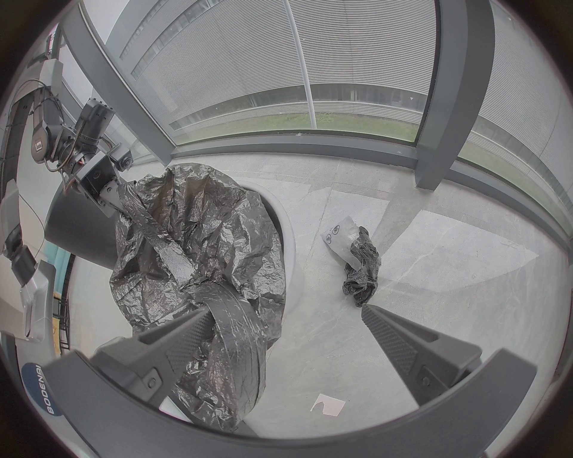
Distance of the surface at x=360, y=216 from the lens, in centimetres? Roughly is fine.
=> 39
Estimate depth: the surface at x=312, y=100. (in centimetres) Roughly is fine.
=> 42
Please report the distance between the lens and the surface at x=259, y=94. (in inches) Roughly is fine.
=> 18
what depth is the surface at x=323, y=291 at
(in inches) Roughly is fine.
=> 14
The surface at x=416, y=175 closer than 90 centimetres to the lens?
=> Yes.
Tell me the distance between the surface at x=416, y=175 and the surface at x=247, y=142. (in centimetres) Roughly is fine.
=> 66
